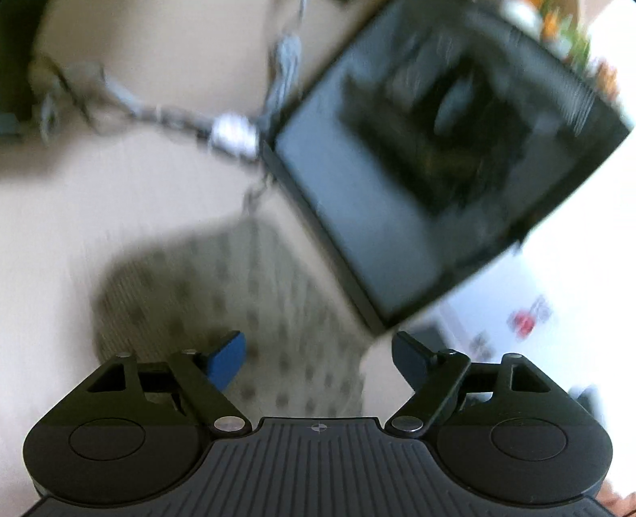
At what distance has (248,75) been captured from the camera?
41.9 cm

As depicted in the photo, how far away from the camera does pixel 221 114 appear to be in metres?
0.455

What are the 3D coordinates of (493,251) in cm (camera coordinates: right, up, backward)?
(18.3, 0.8, -27.2)

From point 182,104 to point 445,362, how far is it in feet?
1.607

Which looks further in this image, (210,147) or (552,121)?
(210,147)

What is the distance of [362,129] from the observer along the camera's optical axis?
37.6 cm

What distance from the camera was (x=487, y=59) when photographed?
24.8 centimetres

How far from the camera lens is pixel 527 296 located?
40.4 cm

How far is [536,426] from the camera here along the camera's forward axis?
46 millimetres

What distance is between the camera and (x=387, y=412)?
0.335 metres

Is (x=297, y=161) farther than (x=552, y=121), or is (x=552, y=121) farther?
(x=297, y=161)

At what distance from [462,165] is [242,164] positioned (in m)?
0.331

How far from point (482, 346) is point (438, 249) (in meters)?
0.279

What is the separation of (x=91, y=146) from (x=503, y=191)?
0.486 m

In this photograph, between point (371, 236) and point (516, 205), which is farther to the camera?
point (371, 236)

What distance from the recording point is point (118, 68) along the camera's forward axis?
0.271 m

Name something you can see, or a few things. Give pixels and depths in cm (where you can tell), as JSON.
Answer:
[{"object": "glass side panel", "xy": [418, 171]}, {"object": "beige desk", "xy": [76, 223], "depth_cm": 21.5}]

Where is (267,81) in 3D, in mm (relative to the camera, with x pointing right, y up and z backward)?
(-89, 313, -451)
